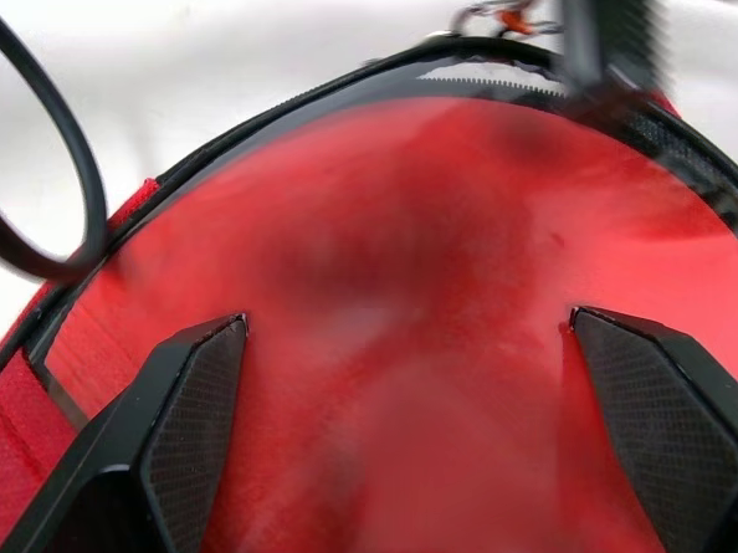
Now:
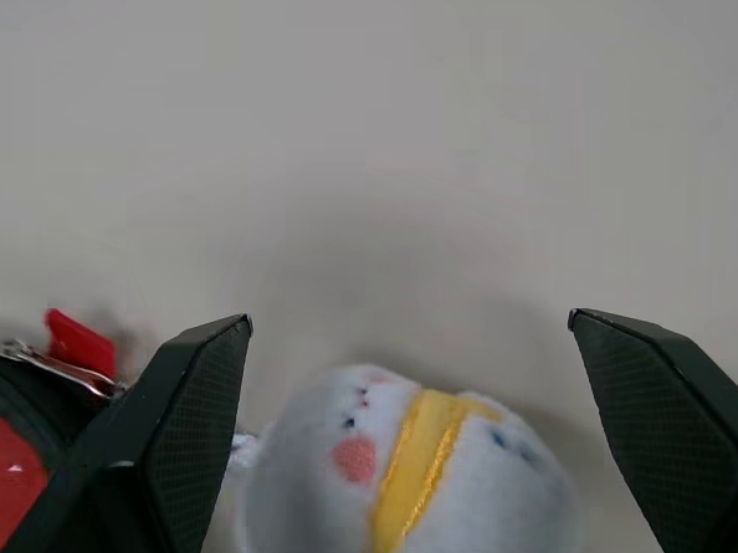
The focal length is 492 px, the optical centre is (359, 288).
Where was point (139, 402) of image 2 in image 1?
on the gripper
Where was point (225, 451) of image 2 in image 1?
on the gripper
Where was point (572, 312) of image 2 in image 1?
on the gripper
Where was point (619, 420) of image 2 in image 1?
on the gripper
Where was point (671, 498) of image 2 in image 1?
on the gripper
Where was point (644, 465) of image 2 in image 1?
on the gripper
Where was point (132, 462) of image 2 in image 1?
on the gripper
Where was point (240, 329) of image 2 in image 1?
on the gripper
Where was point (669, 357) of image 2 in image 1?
on the gripper
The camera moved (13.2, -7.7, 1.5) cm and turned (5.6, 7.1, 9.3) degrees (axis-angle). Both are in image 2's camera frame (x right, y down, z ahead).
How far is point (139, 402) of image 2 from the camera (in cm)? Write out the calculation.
In image 1: it moves with the camera, so can't triangulate
Depth ≈ 6.7 cm
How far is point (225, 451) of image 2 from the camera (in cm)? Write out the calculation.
In image 1: it moves with the camera, so can't triangulate
Depth ≈ 8.6 cm
